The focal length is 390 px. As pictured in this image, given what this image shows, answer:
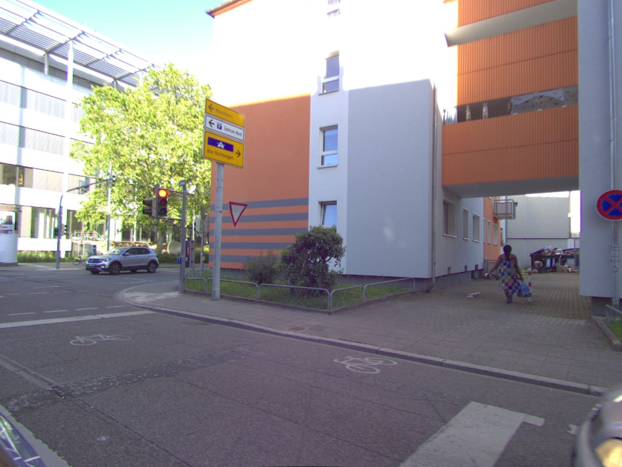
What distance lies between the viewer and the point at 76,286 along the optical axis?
15.0 metres

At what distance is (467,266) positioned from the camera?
17.8m

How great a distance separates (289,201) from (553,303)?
9.38 m

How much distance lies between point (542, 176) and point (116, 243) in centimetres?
4051

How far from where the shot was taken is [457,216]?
16204mm

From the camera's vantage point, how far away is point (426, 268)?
12.4 m

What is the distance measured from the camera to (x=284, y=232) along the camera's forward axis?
608 inches

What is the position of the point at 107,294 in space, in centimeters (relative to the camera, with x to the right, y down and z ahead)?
(-683, 197, 1295)

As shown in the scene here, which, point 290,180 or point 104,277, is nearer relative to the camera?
point 290,180

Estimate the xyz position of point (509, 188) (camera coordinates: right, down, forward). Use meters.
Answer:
(7.31, -1.63, 14.32)

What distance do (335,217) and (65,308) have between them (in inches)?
353

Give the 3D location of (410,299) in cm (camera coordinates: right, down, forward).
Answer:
(282, 182, 1102)

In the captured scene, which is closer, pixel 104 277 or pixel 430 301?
pixel 430 301

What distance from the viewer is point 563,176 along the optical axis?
39.6 feet

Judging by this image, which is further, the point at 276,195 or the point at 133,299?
the point at 276,195

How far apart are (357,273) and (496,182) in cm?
560

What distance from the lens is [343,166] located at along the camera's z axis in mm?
14138

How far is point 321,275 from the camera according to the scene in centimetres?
1009

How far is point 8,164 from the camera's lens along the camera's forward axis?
3653 centimetres

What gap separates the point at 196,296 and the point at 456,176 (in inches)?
375

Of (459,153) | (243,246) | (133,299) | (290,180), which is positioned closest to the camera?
(133,299)

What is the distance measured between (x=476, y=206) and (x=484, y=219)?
3.18 metres

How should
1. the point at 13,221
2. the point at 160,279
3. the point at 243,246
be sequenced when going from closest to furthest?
the point at 243,246 → the point at 160,279 → the point at 13,221
